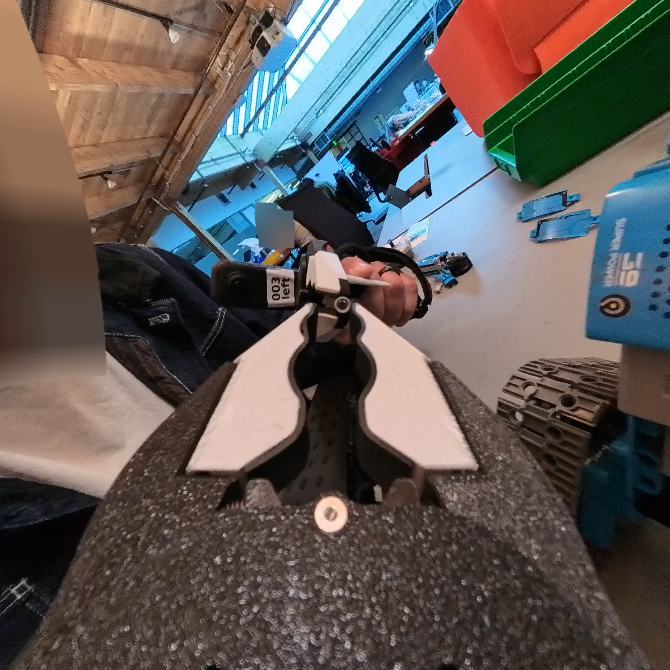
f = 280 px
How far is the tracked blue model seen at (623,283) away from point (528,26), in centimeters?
67.3 centimeters.
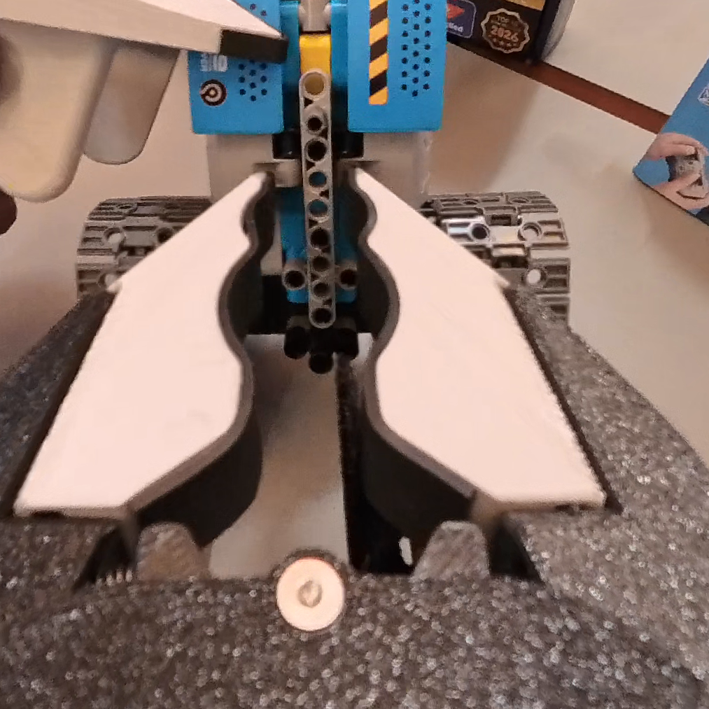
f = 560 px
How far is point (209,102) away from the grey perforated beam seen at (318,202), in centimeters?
3.8 centimeters.
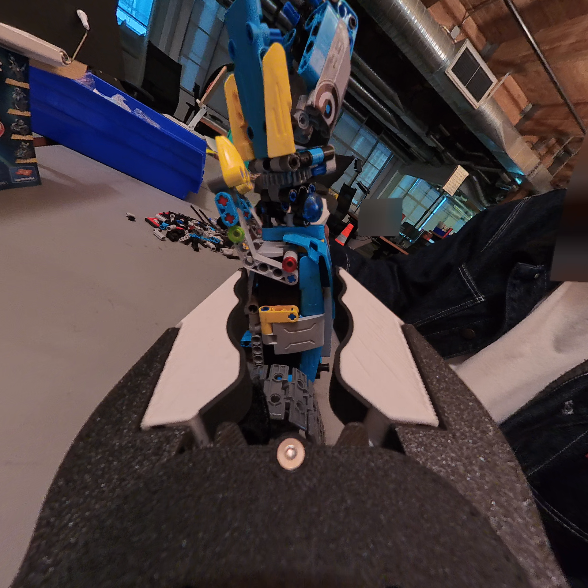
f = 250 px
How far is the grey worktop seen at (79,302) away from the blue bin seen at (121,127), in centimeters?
37.2 centimeters.
